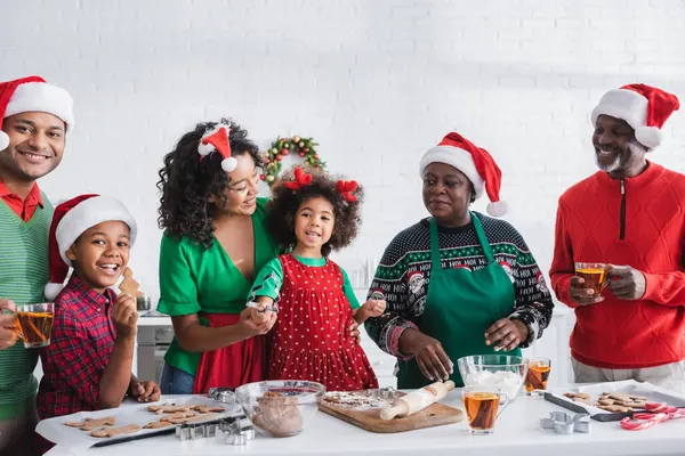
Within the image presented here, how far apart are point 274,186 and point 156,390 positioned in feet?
2.96

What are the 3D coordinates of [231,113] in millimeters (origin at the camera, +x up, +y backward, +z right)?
(839, -5246, -814)

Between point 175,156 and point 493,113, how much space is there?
338cm

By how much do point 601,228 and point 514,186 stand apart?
8.88ft

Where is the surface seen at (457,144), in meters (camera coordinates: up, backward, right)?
(0.31, -2.66, 0.43)

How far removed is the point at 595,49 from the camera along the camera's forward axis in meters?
5.34

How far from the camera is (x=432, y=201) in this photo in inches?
99.3

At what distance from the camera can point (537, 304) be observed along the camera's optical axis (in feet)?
8.09

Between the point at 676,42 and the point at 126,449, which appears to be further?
the point at 676,42

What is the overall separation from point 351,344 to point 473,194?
714 millimetres

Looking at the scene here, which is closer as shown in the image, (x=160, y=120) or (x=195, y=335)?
(x=195, y=335)

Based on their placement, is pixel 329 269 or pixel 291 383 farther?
pixel 329 269

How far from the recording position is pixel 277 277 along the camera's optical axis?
235cm

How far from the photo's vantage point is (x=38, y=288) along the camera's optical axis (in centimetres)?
224

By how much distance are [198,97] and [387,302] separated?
319 centimetres

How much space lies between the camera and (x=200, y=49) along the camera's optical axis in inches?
205

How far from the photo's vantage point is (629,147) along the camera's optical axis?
2.68 metres

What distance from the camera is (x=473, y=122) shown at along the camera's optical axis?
5.33 metres

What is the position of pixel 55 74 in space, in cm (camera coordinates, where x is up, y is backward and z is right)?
(110, -516, -206)

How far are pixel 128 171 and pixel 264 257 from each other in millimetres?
3046

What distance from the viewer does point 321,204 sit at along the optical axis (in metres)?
2.56

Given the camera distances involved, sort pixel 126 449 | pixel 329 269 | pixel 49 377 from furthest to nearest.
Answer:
pixel 329 269, pixel 49 377, pixel 126 449

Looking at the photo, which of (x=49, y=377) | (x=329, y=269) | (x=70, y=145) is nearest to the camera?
(x=49, y=377)
